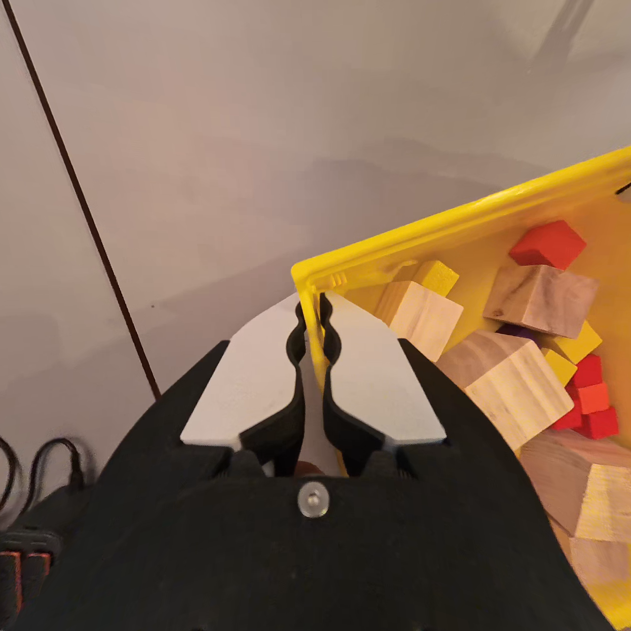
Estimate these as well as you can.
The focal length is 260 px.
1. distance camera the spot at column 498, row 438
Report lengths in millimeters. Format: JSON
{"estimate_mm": 63}
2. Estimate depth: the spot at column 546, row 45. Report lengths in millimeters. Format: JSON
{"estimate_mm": 192}
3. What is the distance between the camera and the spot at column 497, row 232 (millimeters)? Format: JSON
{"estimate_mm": 188}
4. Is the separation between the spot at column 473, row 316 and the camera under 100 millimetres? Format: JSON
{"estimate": false}
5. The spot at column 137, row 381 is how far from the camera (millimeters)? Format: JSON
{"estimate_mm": 220}
